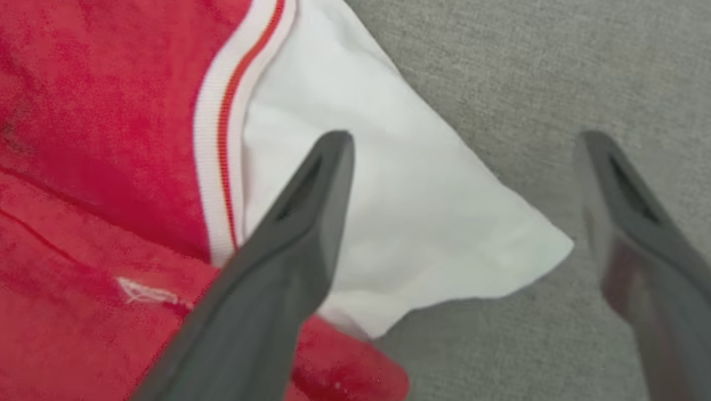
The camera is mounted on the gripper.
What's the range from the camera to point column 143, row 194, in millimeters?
Roughly 185 millimeters.
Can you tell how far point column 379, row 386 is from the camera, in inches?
That's 7.2 inches.
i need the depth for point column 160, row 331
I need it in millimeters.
181 millimeters from the camera.
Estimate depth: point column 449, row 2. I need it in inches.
Its depth is about 7.7 inches.
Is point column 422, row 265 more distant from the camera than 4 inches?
Yes
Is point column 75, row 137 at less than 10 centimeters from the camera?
No
